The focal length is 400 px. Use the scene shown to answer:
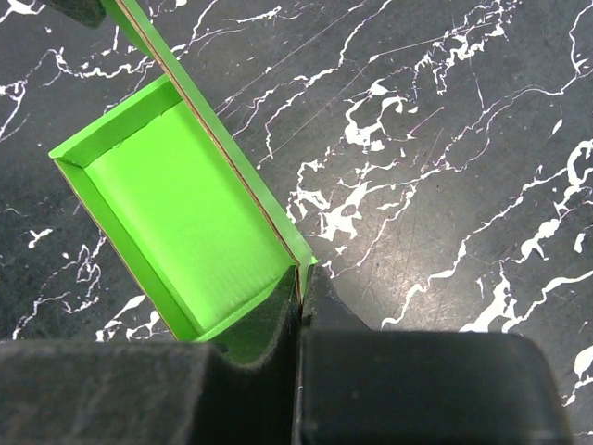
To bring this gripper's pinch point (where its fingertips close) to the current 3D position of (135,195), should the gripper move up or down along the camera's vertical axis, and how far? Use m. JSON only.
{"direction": "up", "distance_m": 0.035}

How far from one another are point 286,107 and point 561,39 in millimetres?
170

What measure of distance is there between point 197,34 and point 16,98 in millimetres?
115

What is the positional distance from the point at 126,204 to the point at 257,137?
84 millimetres

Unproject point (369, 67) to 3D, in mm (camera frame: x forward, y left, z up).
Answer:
(237, -44, 92)

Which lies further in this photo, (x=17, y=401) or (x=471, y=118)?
(x=471, y=118)

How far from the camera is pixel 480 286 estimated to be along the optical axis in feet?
0.72

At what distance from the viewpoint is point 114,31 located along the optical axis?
0.25 meters

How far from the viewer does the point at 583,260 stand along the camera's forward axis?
0.713 feet

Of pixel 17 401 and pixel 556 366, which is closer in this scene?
pixel 17 401

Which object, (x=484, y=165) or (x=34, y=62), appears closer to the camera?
(x=484, y=165)

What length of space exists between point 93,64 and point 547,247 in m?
0.29

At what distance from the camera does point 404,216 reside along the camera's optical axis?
22.7 centimetres

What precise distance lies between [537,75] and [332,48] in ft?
0.41

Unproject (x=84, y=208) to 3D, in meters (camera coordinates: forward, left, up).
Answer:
(0.242, 0.122, 0.008)

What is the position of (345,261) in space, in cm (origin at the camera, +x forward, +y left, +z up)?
(22.8, -2.8, -2.2)

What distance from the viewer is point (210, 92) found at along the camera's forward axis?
24.2 centimetres

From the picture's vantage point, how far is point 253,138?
0.781 ft

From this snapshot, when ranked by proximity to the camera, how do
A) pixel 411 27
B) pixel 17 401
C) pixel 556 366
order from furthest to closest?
pixel 411 27 > pixel 556 366 > pixel 17 401

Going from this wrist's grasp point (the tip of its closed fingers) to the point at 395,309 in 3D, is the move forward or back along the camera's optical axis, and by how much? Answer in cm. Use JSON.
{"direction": "forward", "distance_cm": 7.4}

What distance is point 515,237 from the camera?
22.1cm

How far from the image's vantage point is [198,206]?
0.23 metres

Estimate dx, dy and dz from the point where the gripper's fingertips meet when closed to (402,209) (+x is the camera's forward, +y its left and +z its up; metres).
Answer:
(0.078, -0.058, 0.026)

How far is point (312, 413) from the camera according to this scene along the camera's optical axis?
0.03 metres

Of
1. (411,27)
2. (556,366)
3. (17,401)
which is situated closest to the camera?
(17,401)

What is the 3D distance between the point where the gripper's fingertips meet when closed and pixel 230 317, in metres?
0.09

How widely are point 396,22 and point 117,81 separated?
0.560 feet
